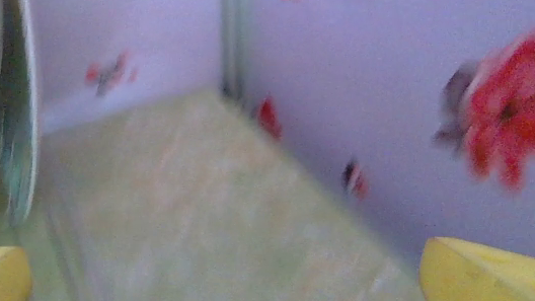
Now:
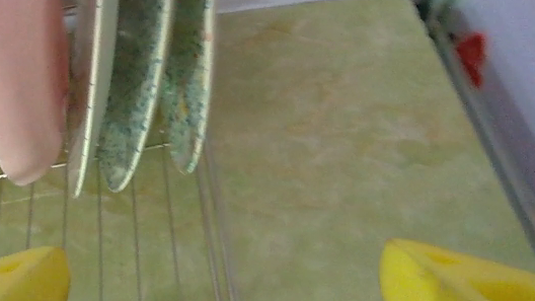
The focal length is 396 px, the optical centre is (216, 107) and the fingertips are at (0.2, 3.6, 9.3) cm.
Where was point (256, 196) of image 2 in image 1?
[117, 243]
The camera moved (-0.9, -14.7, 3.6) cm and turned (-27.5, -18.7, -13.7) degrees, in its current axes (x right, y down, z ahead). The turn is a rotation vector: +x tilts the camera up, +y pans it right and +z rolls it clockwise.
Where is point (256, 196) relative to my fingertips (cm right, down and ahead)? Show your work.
Match in image 1: (117, 243)
Lens distortion: small
Corrected for the turn = (117, 243) rotated by (27.5, 18.7, 13.7) degrees = (246, 36)
Shift in y = 36 - 196 = -160 px
Pixels from centre = 36 - 107 = -71 px
Depth = (focal length * move down - pixels from centre * move ahead) / shift = (396 * (-14.7) - (-71) * 3.6) / (-160) = (-5821.2 - (-255.6)) / (-160) = -5565.6 / (-160) = 34.8 cm
Right of the camera = (x - centre x) * depth / focal length = (256 - 216) * 34.8 / 396 = 3.5 cm
Down from the camera = (y - centre y) * depth / focal length = (196 - 107) * 34.8 / 396 = 7.8 cm
Offset = (right, down, depth) - fingertips = (3.5, 7.8, 34.8) - (0.2, 3.6, 9.3) = (3.3, 4.2, 25.5) cm
Would closing now pinch that exact spot? no
